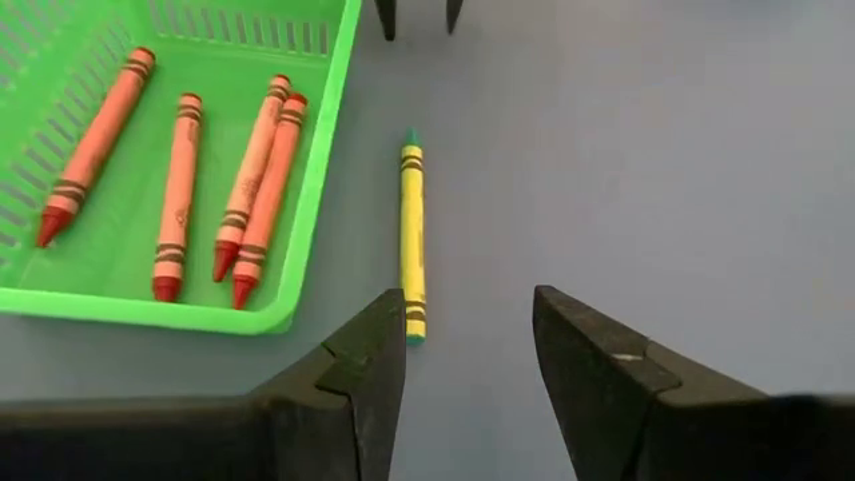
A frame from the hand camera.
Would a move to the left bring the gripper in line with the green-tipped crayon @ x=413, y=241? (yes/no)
yes
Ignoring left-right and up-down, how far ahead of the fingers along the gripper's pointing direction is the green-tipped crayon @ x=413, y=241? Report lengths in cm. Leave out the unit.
4.5
